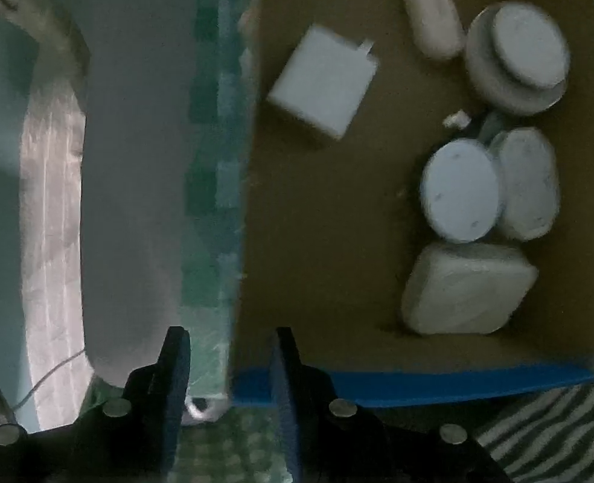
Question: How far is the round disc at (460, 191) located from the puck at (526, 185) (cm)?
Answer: around 5.1 cm

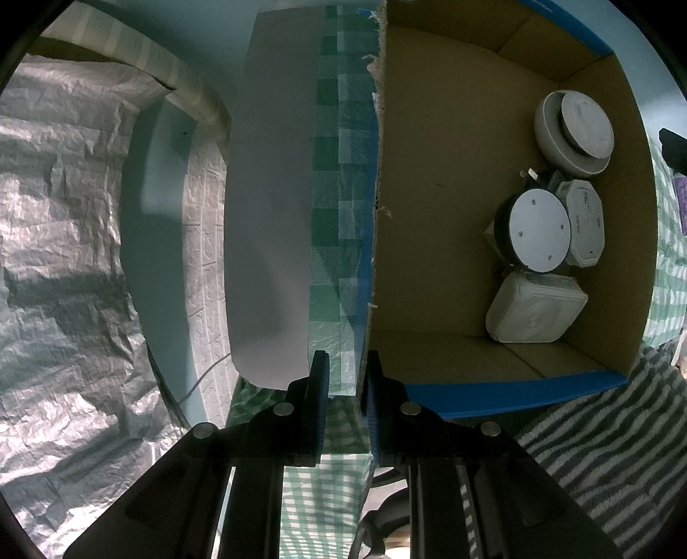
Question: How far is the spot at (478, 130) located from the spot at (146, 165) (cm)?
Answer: around 47.7 cm

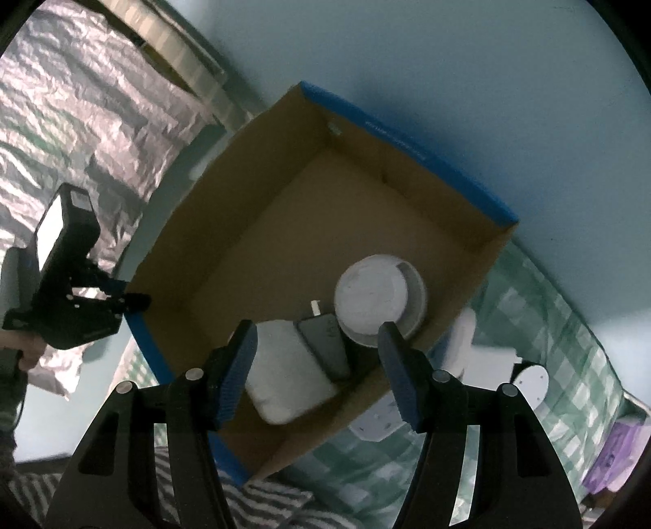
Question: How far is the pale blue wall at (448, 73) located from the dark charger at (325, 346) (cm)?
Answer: around 24.9 cm

